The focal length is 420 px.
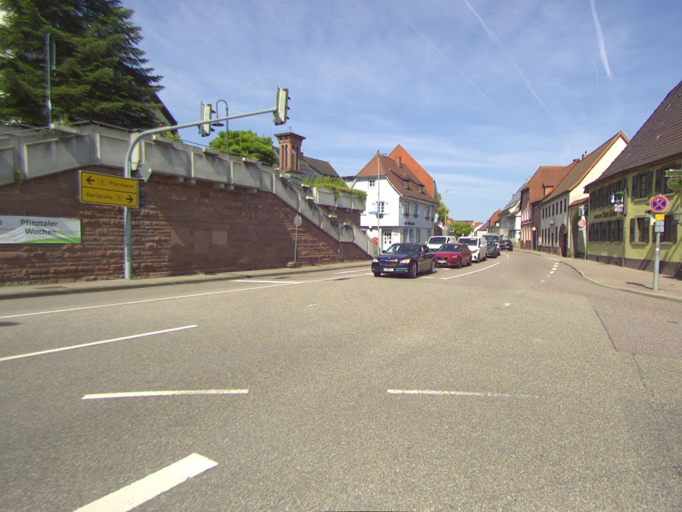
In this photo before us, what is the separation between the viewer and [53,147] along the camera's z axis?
46.8 ft

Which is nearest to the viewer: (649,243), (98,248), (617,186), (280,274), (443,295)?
(443,295)

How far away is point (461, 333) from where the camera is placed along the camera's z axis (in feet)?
22.2

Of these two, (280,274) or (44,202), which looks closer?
(44,202)

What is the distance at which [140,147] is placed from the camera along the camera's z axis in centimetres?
1602

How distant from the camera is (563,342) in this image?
6.30 meters

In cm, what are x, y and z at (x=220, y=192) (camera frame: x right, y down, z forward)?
(-568, -287, 2033)

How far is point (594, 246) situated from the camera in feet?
104

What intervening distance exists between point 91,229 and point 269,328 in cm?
1134

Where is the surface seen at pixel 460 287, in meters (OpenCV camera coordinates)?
(3.95, 0.99, 13.62)

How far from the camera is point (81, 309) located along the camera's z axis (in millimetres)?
8504

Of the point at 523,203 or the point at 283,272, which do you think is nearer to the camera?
the point at 283,272

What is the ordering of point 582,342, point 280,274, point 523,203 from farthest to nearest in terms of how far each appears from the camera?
point 523,203 > point 280,274 > point 582,342

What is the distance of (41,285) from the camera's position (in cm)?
1289

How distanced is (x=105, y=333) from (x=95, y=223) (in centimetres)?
1046

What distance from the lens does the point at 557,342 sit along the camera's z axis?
6.35 metres

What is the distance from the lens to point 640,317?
28.5ft

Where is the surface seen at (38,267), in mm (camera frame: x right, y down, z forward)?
(-9629, 354, 14102)

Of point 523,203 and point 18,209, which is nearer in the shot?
point 18,209

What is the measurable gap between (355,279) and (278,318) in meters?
7.53

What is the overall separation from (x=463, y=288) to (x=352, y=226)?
1794cm

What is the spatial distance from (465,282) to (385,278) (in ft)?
9.89

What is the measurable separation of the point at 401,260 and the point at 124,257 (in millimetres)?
10617
